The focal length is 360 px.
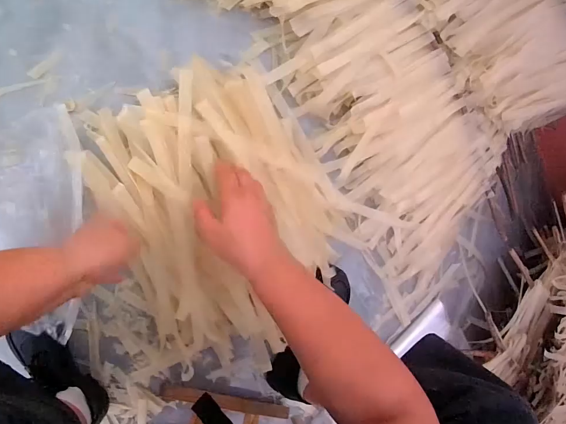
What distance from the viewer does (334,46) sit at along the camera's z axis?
523 millimetres

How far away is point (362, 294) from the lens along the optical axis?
26.88 inches

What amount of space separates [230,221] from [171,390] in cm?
35.8

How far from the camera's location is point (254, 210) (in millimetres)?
391

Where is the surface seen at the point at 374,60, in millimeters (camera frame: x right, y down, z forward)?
(165, -250, 547)

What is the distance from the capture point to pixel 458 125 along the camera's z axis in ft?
2.06

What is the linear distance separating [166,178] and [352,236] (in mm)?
344

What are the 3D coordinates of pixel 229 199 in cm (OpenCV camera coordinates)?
(-5.9, -1.5, 39.8)

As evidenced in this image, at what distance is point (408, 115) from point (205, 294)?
45.2cm

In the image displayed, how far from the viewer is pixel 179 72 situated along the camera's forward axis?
1.423ft

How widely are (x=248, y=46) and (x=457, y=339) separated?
81.9 cm

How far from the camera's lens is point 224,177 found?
1.413 ft

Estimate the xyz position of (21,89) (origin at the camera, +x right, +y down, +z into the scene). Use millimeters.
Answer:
(-346, -189, 380)

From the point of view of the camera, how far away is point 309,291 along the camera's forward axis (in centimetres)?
33.7

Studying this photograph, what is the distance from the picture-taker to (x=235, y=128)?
17.91 inches

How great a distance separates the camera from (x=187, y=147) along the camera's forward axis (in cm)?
43.9
